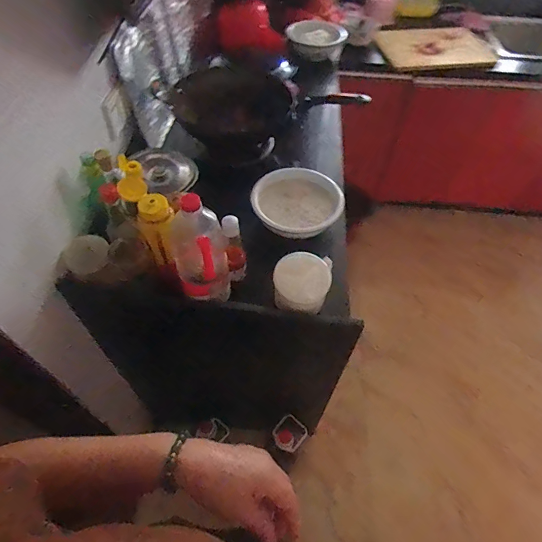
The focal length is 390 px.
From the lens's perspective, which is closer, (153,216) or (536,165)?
(153,216)

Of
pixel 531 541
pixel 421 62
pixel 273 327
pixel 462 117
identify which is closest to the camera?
pixel 273 327

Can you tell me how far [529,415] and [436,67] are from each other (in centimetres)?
150.6

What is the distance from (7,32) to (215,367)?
89.5cm

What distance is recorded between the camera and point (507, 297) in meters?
1.89

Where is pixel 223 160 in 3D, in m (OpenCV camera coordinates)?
(-0.143, -0.330, 1.148)

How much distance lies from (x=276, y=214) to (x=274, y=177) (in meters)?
0.14

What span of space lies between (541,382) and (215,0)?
2.06 metres

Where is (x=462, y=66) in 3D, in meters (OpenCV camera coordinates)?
(0.797, -0.850, 1.602)

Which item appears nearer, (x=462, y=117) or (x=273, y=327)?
(x=273, y=327)

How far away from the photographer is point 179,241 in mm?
707

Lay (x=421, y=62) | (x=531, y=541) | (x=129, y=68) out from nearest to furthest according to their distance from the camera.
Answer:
1. (x=129, y=68)
2. (x=531, y=541)
3. (x=421, y=62)

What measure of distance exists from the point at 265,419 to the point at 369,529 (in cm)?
55.1

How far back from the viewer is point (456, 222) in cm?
202.8

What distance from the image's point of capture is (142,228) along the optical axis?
2.396 ft

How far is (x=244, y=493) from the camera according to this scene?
1.236 feet

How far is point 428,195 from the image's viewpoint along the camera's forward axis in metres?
2.07

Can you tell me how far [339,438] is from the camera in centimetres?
147.4

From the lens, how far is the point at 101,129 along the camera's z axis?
36.18 inches

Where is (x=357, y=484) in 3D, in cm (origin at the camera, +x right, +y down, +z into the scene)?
(31.4, 77.0, 139.3)

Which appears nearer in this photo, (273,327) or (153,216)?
(153,216)

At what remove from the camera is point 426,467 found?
4.646 feet

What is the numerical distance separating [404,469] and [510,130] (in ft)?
5.27
